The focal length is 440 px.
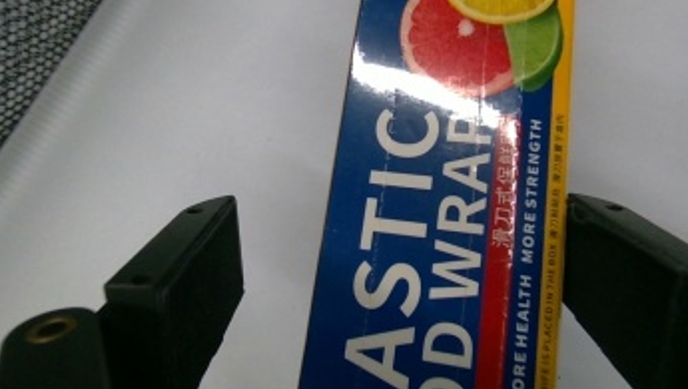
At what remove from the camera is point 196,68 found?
6.73 inches

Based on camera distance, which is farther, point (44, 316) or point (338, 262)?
point (338, 262)

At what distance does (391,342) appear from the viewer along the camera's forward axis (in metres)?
0.090

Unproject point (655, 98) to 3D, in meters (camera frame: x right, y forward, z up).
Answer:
(0.111, 0.149, 0.034)

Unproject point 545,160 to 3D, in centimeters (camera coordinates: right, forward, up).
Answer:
(4.4, 9.3, 0.7)

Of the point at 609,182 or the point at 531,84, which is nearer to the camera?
the point at 531,84

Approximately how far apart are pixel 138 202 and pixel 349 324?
4.24 inches

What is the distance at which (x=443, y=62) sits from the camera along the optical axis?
101 mm

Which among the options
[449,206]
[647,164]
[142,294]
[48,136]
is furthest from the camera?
[48,136]

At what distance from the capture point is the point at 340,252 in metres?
0.096

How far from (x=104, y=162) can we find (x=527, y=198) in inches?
5.96

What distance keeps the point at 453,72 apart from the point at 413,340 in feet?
0.199

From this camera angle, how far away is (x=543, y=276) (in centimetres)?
8.9

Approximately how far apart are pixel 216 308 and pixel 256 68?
0.360 ft

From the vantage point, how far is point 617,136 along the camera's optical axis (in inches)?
5.81

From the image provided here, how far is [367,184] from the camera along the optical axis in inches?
3.85

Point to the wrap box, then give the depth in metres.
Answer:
[457, 198], 0.094 metres

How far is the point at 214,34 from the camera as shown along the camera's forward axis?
0.173 meters
